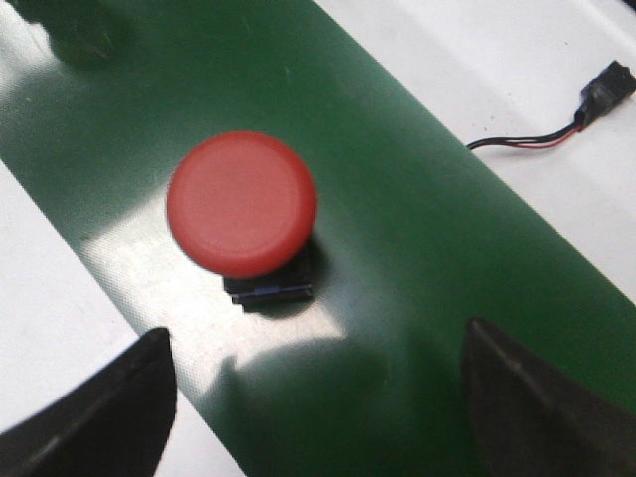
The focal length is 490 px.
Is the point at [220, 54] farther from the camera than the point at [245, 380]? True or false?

True

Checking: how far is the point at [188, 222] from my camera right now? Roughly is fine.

12 cm

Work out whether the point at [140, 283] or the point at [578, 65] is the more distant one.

The point at [578, 65]

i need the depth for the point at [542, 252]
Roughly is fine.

19 cm

